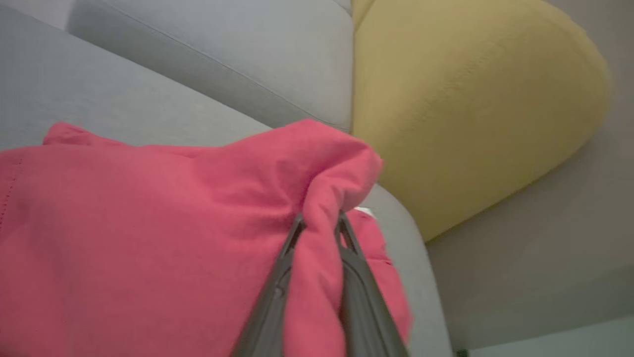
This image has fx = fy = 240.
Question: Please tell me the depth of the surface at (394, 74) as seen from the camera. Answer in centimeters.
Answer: Around 45.1 cm.

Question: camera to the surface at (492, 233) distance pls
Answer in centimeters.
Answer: Around 49.1 cm.

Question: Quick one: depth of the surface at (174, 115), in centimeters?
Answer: Around 27.1 cm.

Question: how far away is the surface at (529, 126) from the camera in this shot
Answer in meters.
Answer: Around 0.386 m.

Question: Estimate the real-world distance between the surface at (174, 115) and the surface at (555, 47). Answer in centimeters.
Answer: Around 52.4 cm.

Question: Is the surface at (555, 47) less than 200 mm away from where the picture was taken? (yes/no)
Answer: No.

